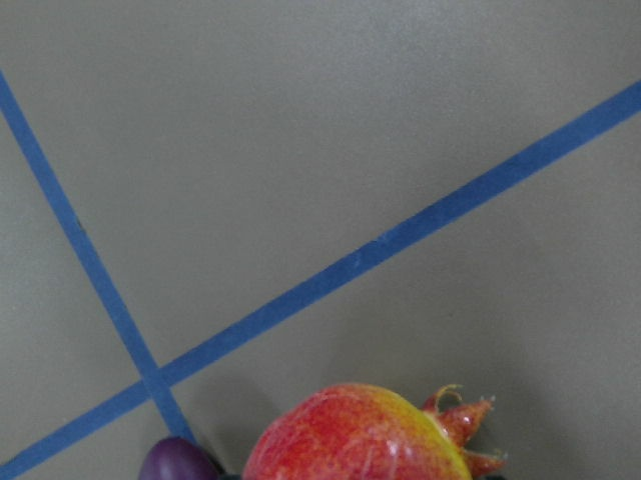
**I'm trying to tell which is farther from the camera, point (416, 97) or the pomegranate seen at (361, 440).**
Point (416, 97).

**I want to know how far point (272, 288) is from point (209, 228). Measure in cm.**
3.9 cm.

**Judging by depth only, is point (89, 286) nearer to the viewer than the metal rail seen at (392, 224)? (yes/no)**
I can't answer that: there isn't a metal rail in the photo.

